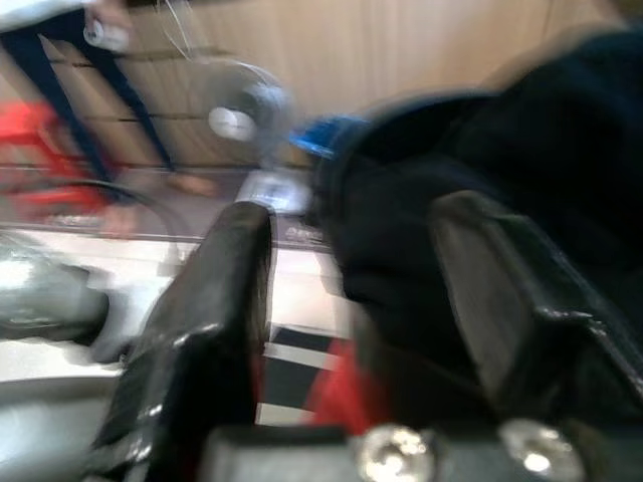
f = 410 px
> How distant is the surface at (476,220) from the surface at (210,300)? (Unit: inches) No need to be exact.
Approximately 2 inches.
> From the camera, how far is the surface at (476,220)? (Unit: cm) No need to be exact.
Close to 8 centimetres.
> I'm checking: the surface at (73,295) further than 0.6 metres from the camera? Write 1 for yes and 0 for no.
0
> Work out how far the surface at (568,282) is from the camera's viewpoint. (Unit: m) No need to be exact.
0.06 metres or so.
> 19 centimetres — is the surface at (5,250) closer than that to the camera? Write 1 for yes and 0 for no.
0
